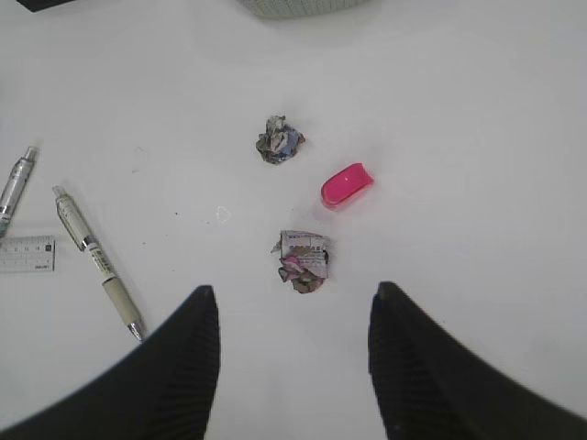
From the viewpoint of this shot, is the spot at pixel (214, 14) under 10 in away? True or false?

false

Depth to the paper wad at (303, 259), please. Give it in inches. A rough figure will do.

roughly 12 in

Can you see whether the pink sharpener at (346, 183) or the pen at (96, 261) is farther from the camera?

the pen

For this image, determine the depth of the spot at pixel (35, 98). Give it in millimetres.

roughly 403 mm

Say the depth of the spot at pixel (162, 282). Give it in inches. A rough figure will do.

roughly 14 in

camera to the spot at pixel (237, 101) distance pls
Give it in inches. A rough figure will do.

roughly 15 in

